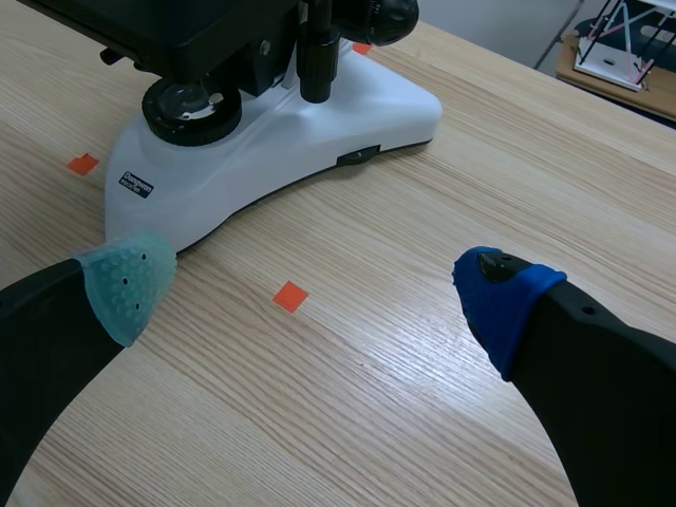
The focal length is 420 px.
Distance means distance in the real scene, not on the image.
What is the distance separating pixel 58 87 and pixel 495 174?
42.0 centimetres

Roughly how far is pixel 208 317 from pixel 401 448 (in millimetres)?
156

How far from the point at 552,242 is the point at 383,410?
0.671 ft

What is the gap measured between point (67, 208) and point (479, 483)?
0.36m

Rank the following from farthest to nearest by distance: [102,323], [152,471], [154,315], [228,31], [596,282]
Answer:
1. [596,282]
2. [154,315]
3. [152,471]
4. [228,31]
5. [102,323]

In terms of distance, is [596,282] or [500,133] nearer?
[596,282]

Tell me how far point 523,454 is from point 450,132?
28.5 cm

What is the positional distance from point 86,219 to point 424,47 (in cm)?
39.0

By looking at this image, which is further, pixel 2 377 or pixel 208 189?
pixel 208 189

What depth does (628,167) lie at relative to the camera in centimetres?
40.4

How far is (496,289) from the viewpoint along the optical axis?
10.2 centimetres

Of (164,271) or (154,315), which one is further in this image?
(154,315)

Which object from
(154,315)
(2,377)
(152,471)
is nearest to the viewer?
(2,377)

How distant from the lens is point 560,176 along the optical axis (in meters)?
0.39

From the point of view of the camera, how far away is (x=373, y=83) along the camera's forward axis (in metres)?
0.35

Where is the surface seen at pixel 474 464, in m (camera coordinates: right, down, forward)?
(0.082, 0.134, 0.258)

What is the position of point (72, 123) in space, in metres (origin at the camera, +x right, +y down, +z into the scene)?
(-0.244, -0.115, 0.366)

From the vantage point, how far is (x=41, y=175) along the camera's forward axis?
0.33 m

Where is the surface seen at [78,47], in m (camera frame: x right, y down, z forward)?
(-0.273, -0.210, 0.418)

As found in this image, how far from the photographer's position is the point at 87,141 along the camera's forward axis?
357 mm

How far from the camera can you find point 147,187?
0.884ft

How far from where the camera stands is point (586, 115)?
1.435 feet

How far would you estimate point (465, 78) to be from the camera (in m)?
0.45
